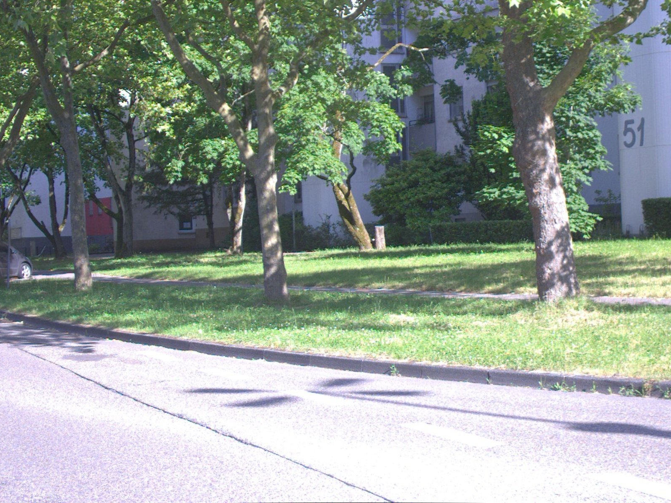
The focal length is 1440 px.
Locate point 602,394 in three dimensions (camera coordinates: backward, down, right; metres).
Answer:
(-13.11, 1.30, 2.44)

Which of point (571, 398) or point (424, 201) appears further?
point (424, 201)

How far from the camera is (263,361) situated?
17.4 meters

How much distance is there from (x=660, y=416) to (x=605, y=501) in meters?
3.85

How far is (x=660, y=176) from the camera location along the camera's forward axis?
142 ft

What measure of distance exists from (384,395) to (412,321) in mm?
7027

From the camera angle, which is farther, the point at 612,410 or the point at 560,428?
the point at 612,410

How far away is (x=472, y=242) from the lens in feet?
141

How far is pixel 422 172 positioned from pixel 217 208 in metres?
23.1

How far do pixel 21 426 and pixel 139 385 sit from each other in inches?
122

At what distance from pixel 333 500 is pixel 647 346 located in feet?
25.7

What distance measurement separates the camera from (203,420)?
1216 centimetres

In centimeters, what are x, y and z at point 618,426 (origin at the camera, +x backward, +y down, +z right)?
(-1100, 133, 217)

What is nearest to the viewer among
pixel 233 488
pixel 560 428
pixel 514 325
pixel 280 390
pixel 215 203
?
pixel 233 488

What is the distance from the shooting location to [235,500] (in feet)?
27.2

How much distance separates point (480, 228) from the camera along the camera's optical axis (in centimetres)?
4996

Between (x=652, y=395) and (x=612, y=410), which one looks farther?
(x=652, y=395)

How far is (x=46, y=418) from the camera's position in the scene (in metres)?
12.3

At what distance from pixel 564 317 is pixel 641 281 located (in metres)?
7.56

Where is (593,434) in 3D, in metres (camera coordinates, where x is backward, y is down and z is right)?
(-10.52, 1.33, 1.89)

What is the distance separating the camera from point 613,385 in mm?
13331

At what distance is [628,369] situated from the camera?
1368cm

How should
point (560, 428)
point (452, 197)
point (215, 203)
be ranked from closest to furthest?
point (560, 428) → point (452, 197) → point (215, 203)
